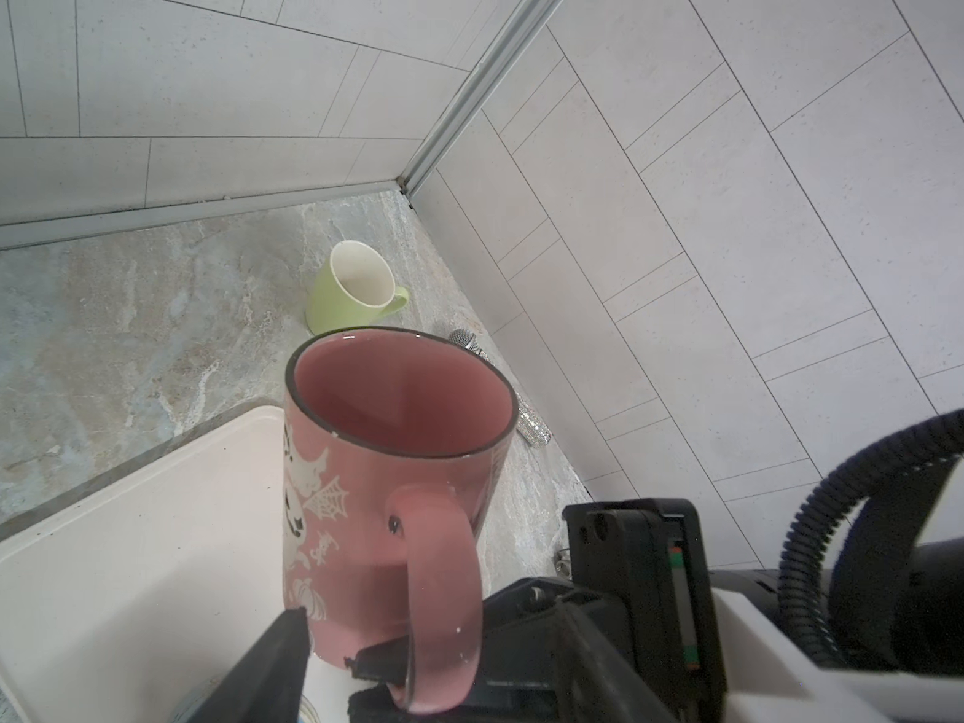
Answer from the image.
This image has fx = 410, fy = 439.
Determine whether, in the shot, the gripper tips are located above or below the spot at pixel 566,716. Above
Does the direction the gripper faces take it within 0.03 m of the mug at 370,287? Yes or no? No
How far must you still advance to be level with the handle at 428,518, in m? 0.020 m
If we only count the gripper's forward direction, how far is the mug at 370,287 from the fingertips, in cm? 43.0 cm
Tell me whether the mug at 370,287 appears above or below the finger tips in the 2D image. Above
